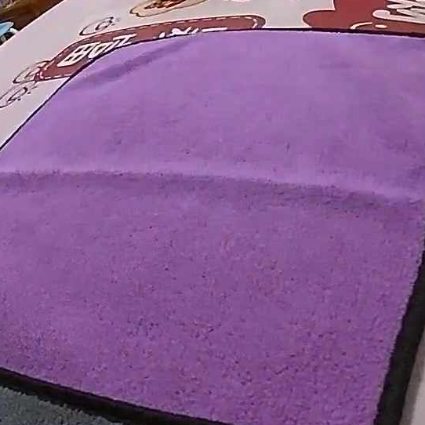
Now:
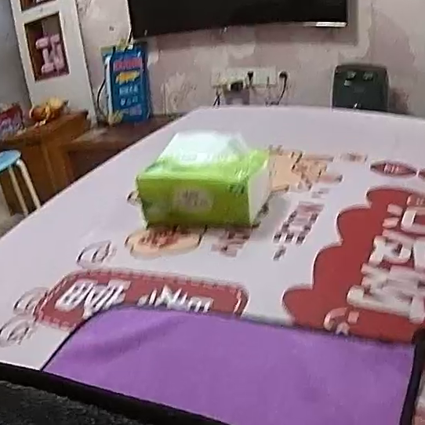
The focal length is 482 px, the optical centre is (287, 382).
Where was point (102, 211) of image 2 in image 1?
[102, 2]
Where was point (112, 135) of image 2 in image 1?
out of view
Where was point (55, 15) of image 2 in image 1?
out of view
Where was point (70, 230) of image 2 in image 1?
[70, 20]
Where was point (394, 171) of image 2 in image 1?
out of view
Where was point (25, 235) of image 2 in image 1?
[23, 37]
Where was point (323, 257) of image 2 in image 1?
out of view
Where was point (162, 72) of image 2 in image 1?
out of view
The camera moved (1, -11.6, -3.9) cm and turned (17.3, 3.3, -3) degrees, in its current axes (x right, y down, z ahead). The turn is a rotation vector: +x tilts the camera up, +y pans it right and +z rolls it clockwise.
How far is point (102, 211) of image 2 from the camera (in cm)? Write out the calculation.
Same point in image 1: (102, 2)
Lens distortion: too large to triangulate
Depth ≈ 58.0 cm
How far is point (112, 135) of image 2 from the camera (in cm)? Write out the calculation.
Same point in image 1: out of view, so can't triangulate
Depth ≈ 210.8 cm
